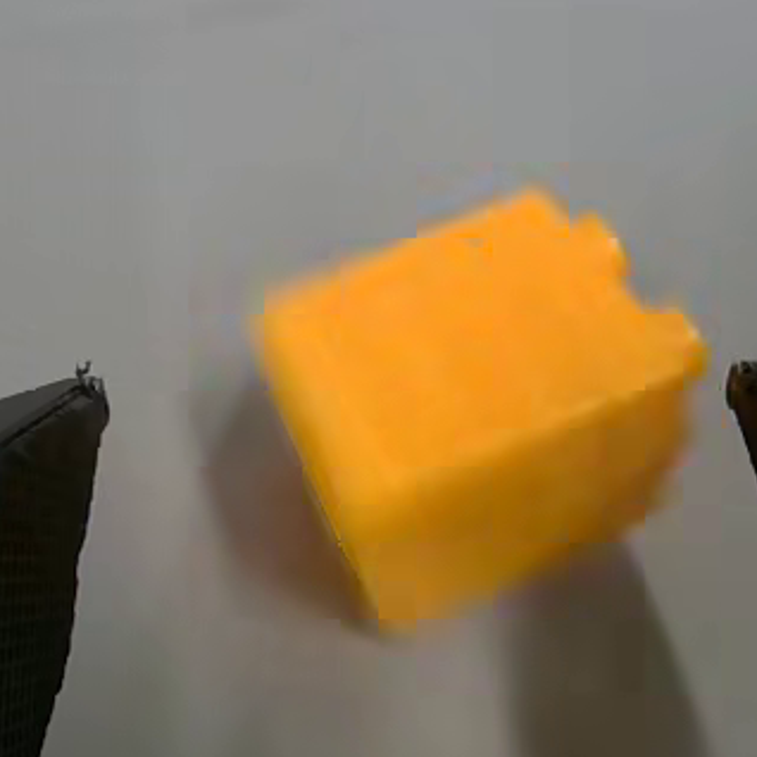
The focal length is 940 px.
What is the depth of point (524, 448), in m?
0.096
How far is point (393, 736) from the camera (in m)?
0.110
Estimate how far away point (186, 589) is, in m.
0.120
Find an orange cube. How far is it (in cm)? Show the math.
Position in the image: (477, 401)
Edges: (306, 474), (687, 318)
Span in the image = √((687 - 306)² + (474 - 318)²) = 412 px
Actual span ≈ 4.5 cm
Distance from the camera = focal length × actual span / span in the image = 940 × 4.5 / 412 = 10.3 cm
